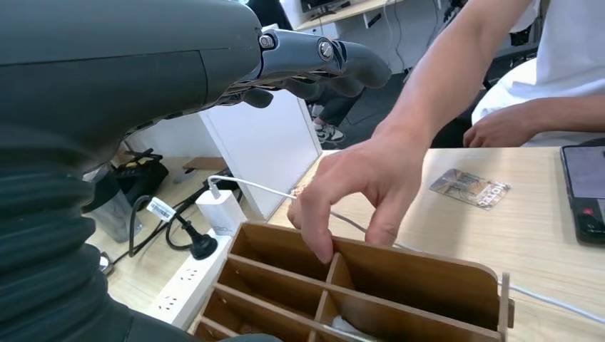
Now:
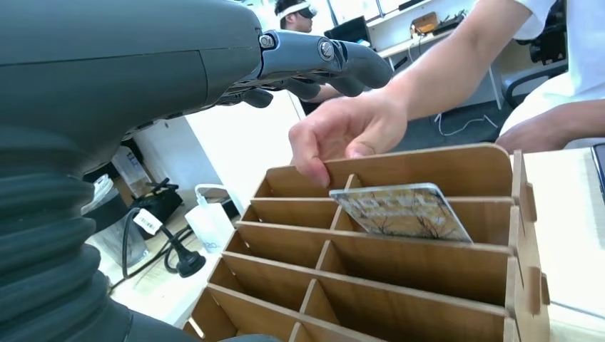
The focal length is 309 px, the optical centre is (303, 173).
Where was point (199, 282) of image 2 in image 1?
[214, 264]
